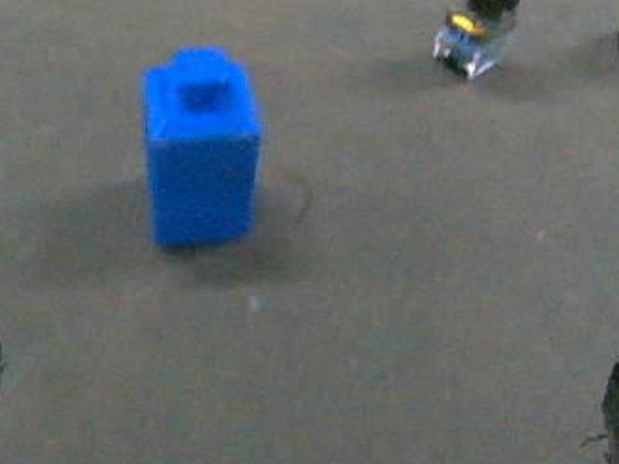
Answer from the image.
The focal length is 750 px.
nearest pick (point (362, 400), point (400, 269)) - Point (362, 400)
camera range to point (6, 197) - 35.6 cm
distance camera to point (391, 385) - 32.0 cm
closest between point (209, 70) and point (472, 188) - Point (209, 70)
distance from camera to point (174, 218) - 33.4 cm
